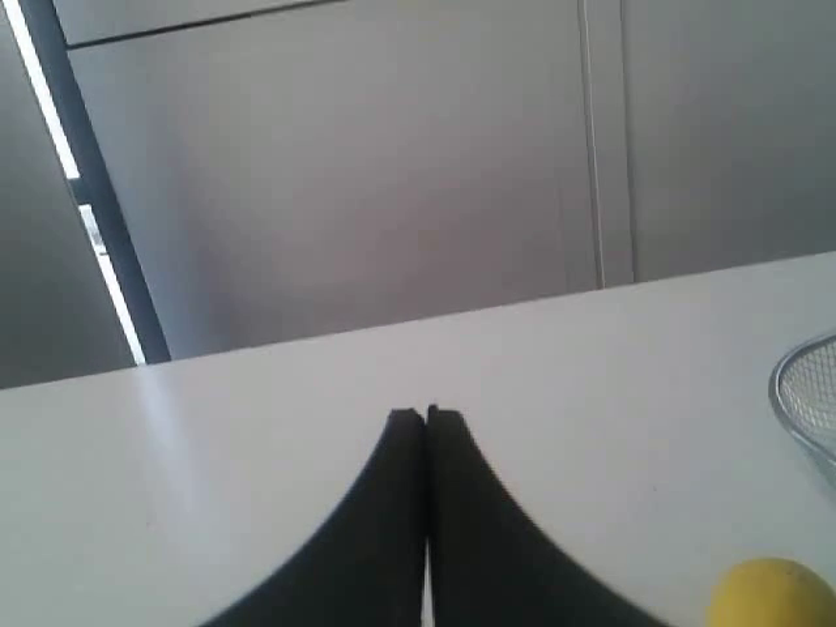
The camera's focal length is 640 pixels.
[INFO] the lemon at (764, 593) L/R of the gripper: right
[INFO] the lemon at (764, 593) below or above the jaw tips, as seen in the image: below
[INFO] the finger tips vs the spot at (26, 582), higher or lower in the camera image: higher
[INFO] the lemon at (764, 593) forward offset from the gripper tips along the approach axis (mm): 111
